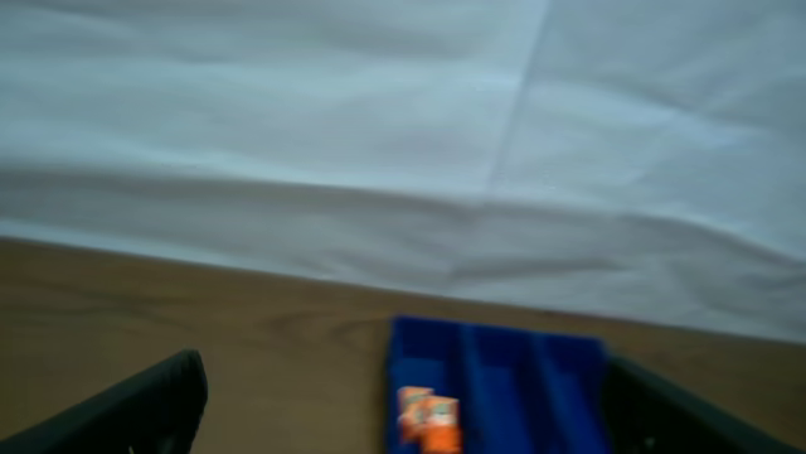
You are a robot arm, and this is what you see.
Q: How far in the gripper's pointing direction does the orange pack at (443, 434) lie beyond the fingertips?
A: 241 mm more.
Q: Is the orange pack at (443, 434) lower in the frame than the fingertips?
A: Yes.
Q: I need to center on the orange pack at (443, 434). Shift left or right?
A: It's right for the orange pack at (443, 434).
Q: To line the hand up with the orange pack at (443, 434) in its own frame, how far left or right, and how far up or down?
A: It's 41 mm to the right and 343 mm down.
